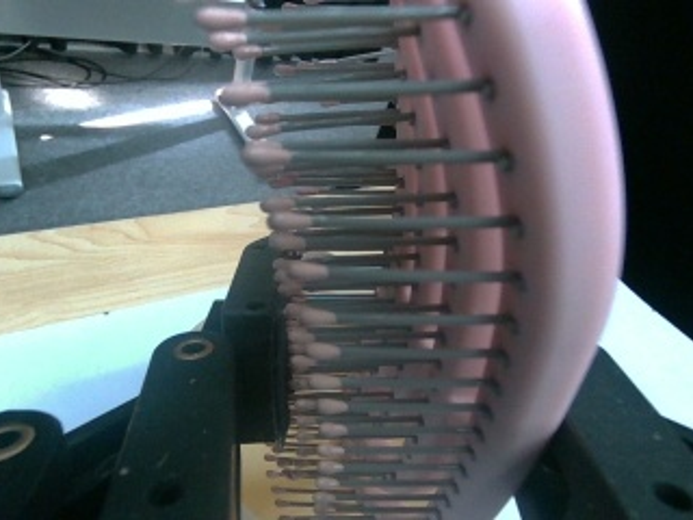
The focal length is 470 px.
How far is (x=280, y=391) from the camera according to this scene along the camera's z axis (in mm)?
84

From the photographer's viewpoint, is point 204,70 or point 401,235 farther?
point 204,70

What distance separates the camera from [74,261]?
0.942 feet

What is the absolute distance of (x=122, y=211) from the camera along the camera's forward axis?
1.197 metres

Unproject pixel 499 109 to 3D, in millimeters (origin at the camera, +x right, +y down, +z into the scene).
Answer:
(16, -16, 50)

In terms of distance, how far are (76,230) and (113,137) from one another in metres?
1.272

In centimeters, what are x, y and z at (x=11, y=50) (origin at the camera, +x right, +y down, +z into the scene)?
(-115.0, -72.0, 151.9)

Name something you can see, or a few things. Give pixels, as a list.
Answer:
- bristles [371, 284]

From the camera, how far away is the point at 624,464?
0.056m

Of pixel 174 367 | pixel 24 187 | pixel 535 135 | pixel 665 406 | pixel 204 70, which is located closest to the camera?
pixel 535 135

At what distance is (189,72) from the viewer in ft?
6.009

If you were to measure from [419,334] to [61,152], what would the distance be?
4.917 feet

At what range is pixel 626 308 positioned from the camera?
1.327 feet

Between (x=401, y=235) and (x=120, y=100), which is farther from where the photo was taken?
(x=120, y=100)

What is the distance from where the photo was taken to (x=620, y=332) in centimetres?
37.8

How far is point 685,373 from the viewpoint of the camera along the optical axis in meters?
0.364

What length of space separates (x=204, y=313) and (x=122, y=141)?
4.421 ft

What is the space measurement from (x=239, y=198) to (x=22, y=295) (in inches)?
44.97
